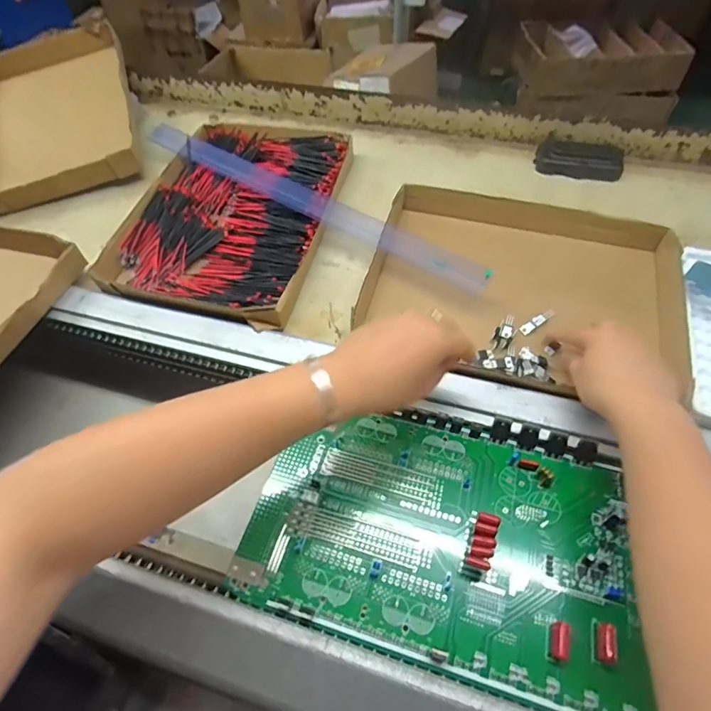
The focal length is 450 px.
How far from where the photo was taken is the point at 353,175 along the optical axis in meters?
0.614

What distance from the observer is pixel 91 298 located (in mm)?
510

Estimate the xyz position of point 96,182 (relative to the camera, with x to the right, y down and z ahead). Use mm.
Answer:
(-367, -245, 633)

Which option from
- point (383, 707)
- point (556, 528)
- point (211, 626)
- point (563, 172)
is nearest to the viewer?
point (383, 707)

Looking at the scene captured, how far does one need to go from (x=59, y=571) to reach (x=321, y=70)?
4.673 feet

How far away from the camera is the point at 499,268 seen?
0.497 meters

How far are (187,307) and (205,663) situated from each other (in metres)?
0.320

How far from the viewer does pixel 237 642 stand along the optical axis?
0.305 m

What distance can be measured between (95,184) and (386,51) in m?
0.945

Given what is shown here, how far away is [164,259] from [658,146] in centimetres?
64.2

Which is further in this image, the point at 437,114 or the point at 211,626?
the point at 437,114

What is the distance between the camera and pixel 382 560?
33.9 cm

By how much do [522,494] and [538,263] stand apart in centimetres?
26.3

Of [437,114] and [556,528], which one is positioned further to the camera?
[437,114]

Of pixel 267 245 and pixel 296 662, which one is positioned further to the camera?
pixel 267 245

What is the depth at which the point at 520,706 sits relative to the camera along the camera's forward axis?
28.6 centimetres

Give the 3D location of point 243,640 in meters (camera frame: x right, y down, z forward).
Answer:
(-0.077, 0.195, 0.306)

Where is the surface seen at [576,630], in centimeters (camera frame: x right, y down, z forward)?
(15.3, 19.0, 30.9)

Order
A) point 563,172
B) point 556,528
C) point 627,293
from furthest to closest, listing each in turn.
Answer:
point 563,172
point 627,293
point 556,528

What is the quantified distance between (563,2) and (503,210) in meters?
2.352

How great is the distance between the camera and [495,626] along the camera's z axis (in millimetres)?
311

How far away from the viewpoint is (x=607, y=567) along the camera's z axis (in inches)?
12.97

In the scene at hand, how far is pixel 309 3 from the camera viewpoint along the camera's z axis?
70.32 inches
